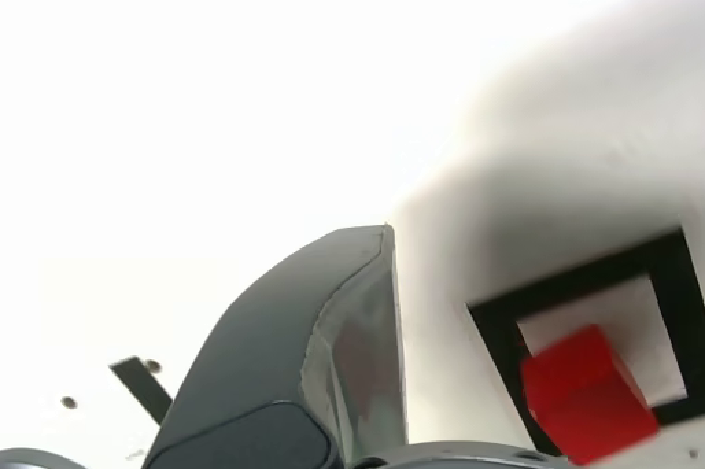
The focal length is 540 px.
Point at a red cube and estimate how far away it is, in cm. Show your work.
Position in the image: (587, 391)
Edges: (551, 344), (616, 452)
Size in the image = √((616 − 551)² + (452 − 344)²) = 126 px
True size ≈ 5.4 cm
Distance from the camera = focal length × true size / size in the image = 540 × 5.4 / 126 = 23.1 cm
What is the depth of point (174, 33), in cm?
20.9
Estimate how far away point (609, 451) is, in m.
0.237
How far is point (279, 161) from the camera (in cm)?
22.9
